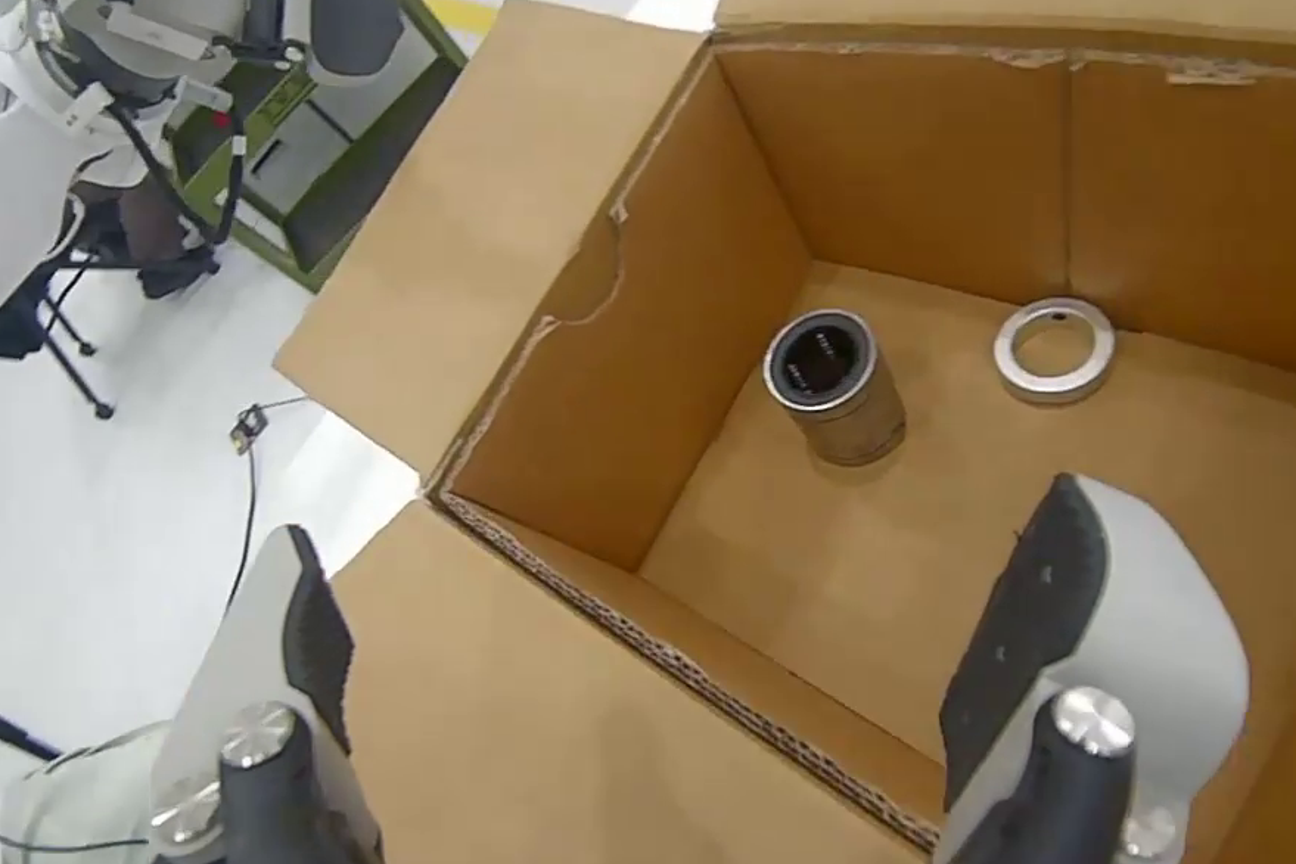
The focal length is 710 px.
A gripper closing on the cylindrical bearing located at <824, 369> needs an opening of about 4.6 centimeters.
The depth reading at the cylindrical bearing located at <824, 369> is 33.5 centimeters.
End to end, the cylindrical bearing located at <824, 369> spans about 7.8 centimeters.
